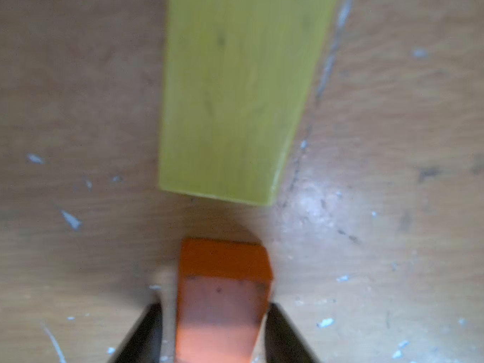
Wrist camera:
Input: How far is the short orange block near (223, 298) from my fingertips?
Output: 1.1 inches
